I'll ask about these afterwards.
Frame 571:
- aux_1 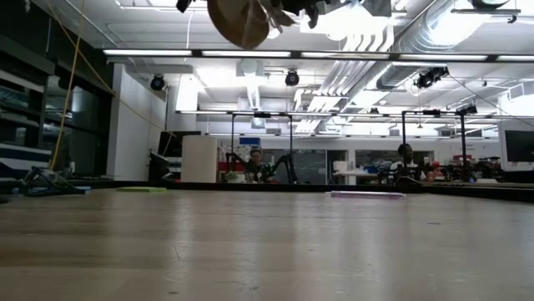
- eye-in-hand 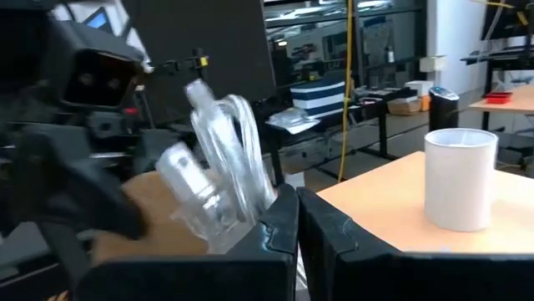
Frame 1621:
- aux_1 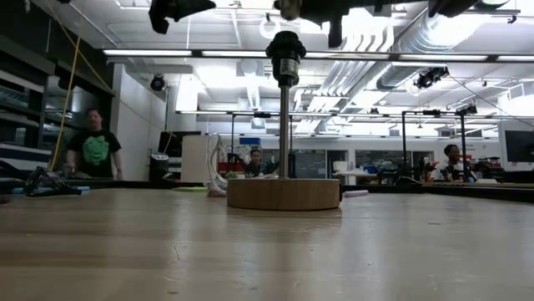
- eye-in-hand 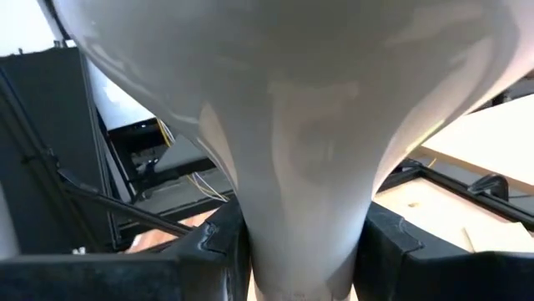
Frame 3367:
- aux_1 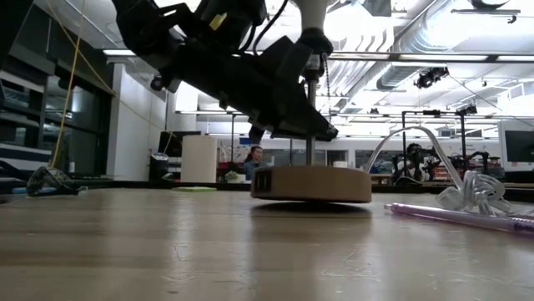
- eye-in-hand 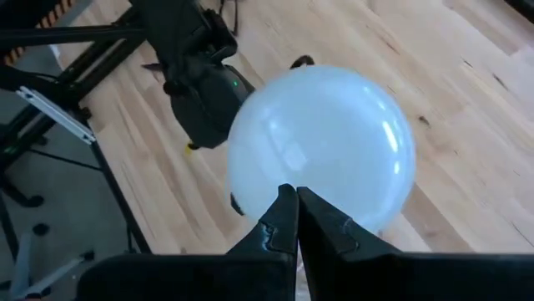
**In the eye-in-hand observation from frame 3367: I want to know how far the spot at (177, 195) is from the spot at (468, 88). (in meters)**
Around 0.51 meters

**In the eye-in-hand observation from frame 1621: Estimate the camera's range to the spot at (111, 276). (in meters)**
Around 0.03 meters

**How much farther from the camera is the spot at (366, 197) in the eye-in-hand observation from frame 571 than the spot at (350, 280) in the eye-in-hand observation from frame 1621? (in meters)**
0.86 meters

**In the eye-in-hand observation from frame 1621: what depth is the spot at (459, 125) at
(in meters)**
Around 0.91 meters

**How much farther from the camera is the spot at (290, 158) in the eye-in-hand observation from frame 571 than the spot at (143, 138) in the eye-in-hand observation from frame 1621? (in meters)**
0.75 meters

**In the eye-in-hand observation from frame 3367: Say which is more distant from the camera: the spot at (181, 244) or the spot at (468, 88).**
The spot at (181, 244)

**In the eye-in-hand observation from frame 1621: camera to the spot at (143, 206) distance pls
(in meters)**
Around 2.86 meters

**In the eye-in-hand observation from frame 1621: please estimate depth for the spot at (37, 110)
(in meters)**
Around 2.10 meters

